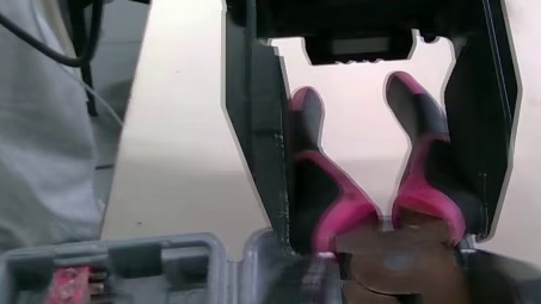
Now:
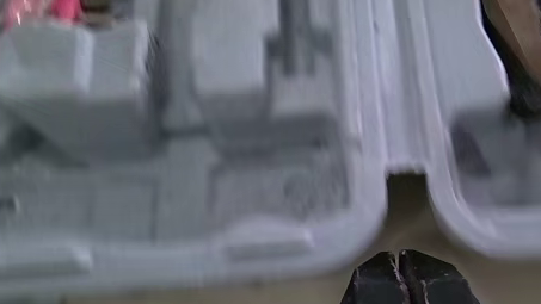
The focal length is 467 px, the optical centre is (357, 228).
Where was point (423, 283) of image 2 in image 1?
on the gripper
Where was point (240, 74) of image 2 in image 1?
out of view
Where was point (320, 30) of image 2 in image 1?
out of view
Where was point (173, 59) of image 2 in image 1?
out of view
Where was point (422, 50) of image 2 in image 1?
out of view
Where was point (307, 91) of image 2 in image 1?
out of view
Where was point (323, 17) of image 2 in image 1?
out of view
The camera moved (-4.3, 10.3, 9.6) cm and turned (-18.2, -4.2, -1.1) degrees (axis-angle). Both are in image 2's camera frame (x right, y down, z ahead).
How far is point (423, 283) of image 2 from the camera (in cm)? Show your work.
Same point in image 1: it moves with the camera, so can't triangulate
Estimated depth ~ 8.2 cm
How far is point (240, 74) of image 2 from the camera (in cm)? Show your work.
Same point in image 1: out of view, so can't triangulate
Estimated depth ~ 10.4 cm
